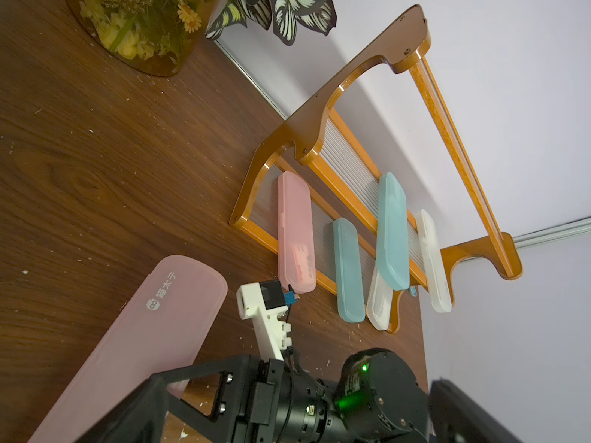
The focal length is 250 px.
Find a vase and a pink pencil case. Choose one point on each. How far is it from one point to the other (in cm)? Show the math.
Vase: at (148, 31), depth: about 32.0 cm
Pink pencil case: at (296, 245), depth: about 43.8 cm
Gap across the image: about 31.4 cm
Depth gap = 43.8 - 32.0 = 11.8 cm
Distance = sqrt(gap across the image^2 + depth gap^2) = sqrt(31.4^2 + 11.8^2) = 33.5 cm
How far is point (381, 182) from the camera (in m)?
0.47
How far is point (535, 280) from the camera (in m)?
0.72
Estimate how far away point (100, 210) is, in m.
0.28
